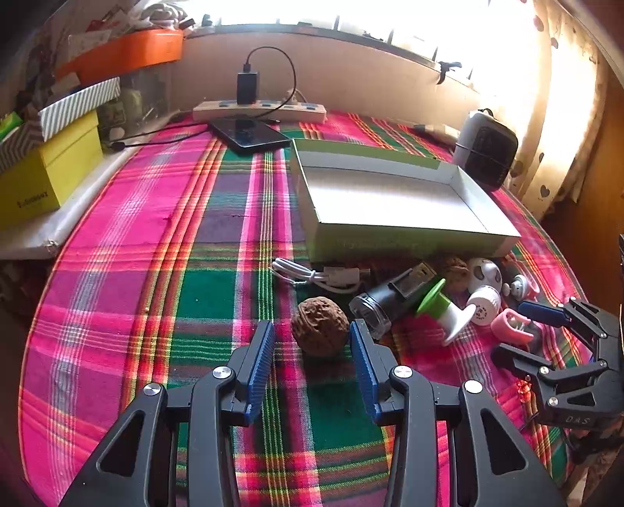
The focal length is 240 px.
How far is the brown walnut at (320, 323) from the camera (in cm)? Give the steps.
True size ≈ 3.2 cm
Opposite edges: (320, 296), (320, 358)
Size in the image = 358 - 296 = 62 px
Distance = focal length · true size / size in the image = 240 · 3.2 / 62 = 12.4 cm
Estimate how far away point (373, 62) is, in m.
0.42
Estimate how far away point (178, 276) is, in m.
0.14
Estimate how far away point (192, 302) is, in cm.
13.5
